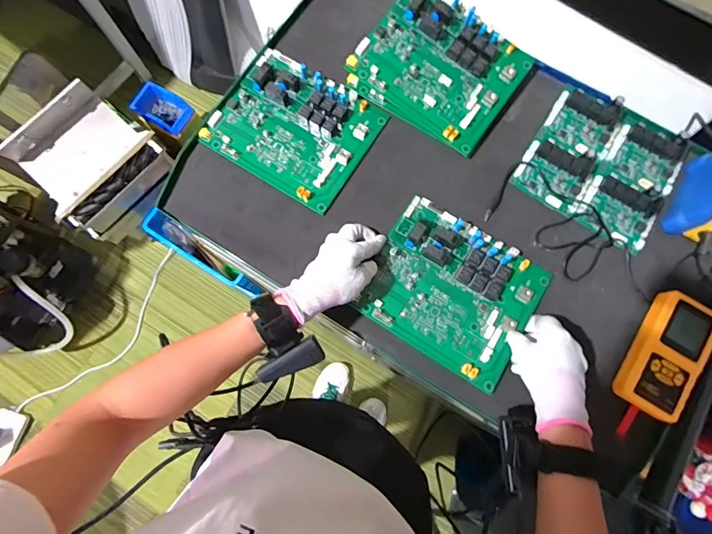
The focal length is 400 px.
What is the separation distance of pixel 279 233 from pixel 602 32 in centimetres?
80.2

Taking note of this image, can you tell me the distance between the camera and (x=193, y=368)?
35.5 cm

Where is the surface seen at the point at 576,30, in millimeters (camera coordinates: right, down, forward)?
(466, -499, 835)

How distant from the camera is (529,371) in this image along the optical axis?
41.9cm

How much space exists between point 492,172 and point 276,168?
29.0 cm

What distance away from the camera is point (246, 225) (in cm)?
51.5

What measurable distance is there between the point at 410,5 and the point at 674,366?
0.548 meters

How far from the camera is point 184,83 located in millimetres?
1489

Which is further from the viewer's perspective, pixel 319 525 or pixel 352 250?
pixel 352 250

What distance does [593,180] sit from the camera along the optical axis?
52.8cm

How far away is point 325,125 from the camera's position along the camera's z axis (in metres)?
0.535

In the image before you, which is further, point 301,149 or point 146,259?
point 146,259

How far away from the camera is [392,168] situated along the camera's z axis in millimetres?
538

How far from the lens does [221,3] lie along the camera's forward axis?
120.0 centimetres

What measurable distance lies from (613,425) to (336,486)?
0.344 m

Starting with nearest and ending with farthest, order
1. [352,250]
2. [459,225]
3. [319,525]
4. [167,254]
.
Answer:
[319,525]
[352,250]
[459,225]
[167,254]

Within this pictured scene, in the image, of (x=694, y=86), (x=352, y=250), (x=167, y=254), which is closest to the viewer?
(x=352, y=250)

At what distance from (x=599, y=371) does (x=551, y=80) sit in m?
0.399

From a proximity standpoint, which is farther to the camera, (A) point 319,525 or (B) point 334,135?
(B) point 334,135

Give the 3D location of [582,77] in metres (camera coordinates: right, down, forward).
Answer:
(0.494, -0.414, 0.864)

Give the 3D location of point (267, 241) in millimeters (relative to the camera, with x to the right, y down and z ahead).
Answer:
(-115, -33, 512)

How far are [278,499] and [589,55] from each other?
994mm

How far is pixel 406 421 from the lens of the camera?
124.2cm
